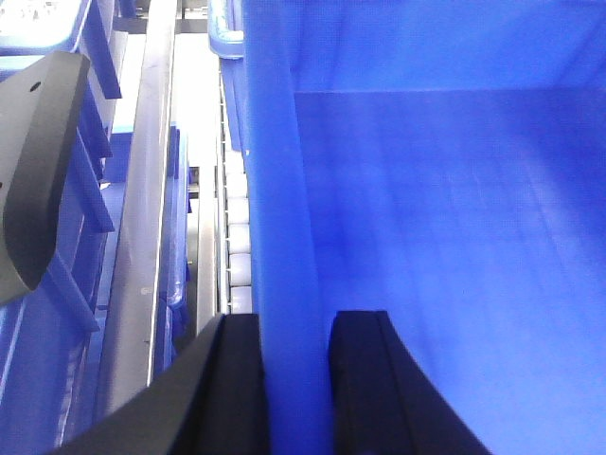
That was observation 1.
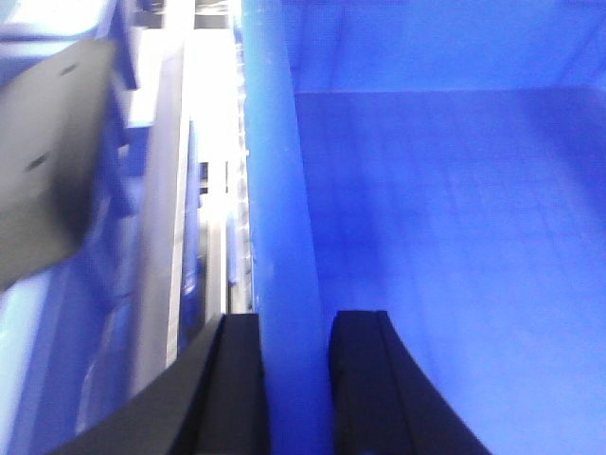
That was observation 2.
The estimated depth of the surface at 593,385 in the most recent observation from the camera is 0.264m.
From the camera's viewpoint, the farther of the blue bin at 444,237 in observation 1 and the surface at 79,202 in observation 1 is the surface at 79,202 in observation 1.
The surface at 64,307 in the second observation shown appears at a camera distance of 0.247m.
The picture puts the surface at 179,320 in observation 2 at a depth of 0.350m.
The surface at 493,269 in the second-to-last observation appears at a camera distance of 0.298m.
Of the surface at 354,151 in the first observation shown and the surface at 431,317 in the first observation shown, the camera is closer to the surface at 431,317 in the first observation shown.
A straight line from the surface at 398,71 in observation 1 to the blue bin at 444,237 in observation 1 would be 0.126m long.
